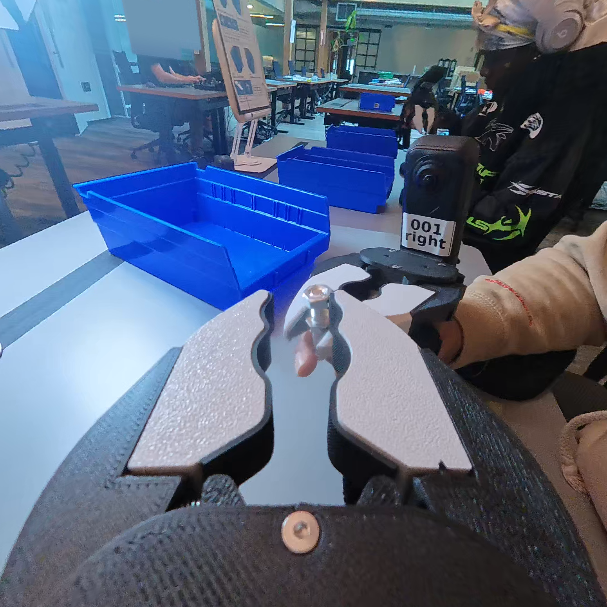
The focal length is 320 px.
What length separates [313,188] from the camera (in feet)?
2.72

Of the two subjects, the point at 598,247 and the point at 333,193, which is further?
the point at 333,193

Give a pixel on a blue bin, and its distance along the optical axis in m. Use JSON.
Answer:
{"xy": [154, 221], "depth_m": 0.363}

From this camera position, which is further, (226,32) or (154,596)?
(226,32)

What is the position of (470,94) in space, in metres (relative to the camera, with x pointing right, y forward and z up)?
(1.220, 2.377, 1.524)

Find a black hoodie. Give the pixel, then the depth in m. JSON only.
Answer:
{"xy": [537, 152], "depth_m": 0.791}

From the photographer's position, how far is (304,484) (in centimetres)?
23.4

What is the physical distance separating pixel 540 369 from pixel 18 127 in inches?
88.16

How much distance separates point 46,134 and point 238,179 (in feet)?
5.92

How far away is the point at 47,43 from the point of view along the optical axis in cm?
399.6

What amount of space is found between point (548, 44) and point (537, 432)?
2.776 feet

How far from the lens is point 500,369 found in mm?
323

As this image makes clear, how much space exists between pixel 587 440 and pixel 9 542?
16.41 inches

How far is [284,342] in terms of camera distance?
1.180ft

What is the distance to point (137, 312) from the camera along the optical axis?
383 mm

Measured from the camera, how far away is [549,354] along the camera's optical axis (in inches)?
13.36

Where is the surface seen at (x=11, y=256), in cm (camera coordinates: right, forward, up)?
(-43.0, 46.6, 6.8)

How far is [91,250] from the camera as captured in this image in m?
0.50

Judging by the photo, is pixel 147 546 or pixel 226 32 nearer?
pixel 147 546
